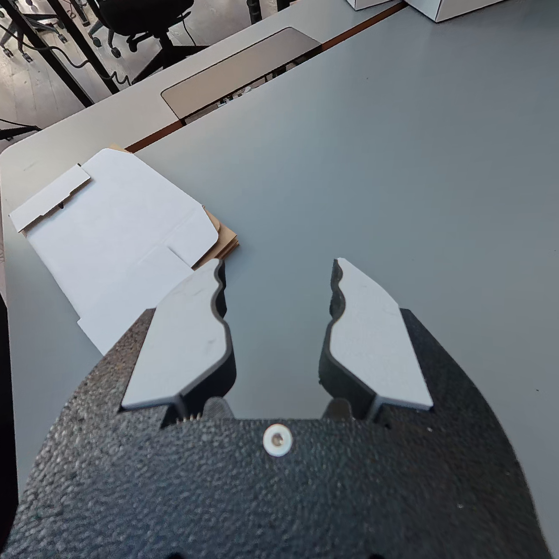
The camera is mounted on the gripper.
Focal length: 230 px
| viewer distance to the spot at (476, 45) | 0.31 m |
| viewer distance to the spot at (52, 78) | 2.13 m |
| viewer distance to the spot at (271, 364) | 0.19 m |
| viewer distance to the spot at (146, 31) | 1.36 m |
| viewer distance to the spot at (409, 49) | 0.33 m |
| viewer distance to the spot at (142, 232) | 0.24 m |
